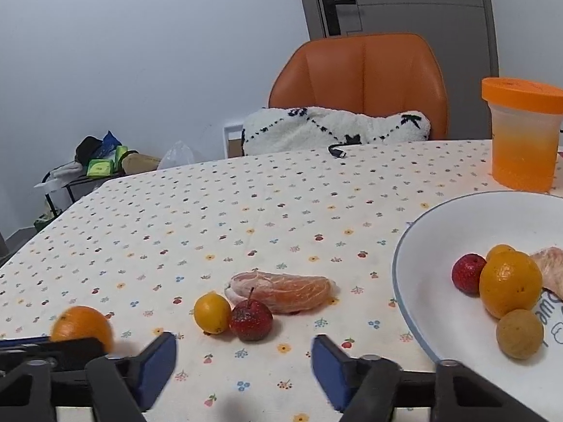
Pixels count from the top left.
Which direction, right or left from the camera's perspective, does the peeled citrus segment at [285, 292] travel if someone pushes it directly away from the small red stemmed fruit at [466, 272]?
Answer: Left
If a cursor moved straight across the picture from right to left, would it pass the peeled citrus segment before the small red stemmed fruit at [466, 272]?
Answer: No
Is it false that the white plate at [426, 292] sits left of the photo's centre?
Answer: Yes
